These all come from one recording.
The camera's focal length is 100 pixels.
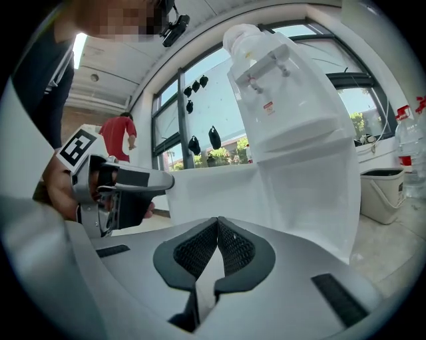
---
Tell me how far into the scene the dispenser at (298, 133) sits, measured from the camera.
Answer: 0.190 m.
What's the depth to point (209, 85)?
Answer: 1.166 m.
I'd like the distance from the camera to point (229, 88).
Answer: 1.029 m.
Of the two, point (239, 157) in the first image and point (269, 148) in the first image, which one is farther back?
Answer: Point (239, 157) in the first image.
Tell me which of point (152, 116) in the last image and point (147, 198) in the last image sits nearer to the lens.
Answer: Point (147, 198) in the last image.
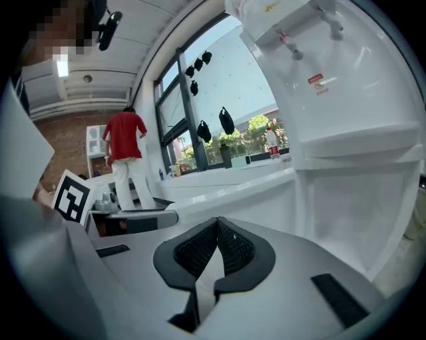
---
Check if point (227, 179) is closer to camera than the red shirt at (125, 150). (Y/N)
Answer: Y.
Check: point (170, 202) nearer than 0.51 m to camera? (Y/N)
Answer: N.
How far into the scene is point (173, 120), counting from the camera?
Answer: 1.404 m.
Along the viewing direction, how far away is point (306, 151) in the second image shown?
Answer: 0.155 m.
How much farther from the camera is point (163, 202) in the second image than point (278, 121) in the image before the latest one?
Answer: 1.112 m.
